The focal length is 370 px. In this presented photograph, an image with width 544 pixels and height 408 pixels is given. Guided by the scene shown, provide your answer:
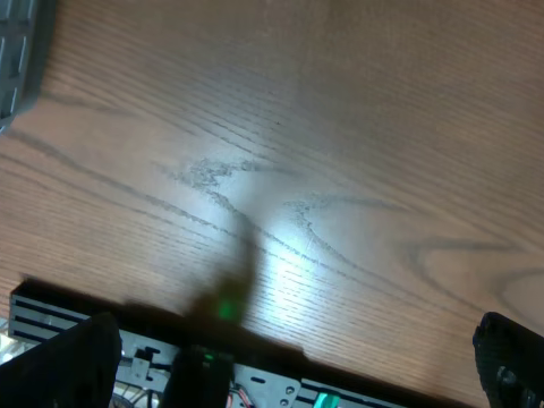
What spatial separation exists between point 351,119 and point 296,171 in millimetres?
65

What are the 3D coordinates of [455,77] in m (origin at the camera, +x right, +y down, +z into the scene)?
(0.145, -0.100, 0.281)

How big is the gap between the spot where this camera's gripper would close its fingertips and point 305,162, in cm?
23.6

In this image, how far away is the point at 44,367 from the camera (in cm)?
7.4

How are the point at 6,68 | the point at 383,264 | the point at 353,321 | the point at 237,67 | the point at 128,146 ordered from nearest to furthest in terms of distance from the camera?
1. the point at 6,68
2. the point at 237,67
3. the point at 128,146
4. the point at 383,264
5. the point at 353,321

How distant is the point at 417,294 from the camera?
36.2 cm

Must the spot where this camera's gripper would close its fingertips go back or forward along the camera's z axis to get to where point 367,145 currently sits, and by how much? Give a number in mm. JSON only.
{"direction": "forward", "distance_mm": 214}

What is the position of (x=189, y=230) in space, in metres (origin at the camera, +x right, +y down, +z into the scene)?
(-0.077, 0.025, 0.354)

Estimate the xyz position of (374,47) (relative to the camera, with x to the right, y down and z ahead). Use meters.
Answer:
(0.079, -0.121, 0.279)

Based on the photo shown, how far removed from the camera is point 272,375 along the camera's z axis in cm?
38.3

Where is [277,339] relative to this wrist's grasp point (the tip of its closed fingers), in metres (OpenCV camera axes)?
(0.001, 0.112, 0.302)

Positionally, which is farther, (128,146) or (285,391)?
(285,391)

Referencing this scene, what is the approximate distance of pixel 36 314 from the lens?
38.6 cm

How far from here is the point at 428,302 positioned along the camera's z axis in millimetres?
364

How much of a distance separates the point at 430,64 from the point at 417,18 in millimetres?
35

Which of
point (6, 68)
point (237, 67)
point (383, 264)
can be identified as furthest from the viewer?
point (383, 264)

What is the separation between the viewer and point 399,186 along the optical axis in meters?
0.32

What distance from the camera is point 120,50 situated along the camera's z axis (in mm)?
296

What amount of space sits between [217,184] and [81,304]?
0.661ft

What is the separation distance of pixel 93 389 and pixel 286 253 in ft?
0.89

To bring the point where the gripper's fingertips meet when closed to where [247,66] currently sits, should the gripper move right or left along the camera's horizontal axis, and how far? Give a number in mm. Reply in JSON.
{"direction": "left", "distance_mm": 24}

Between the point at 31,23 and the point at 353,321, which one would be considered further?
the point at 353,321

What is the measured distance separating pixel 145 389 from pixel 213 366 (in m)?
0.07

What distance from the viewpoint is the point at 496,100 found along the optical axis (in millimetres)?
285

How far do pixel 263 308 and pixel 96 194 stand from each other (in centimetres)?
19.6

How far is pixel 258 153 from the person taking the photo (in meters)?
0.32
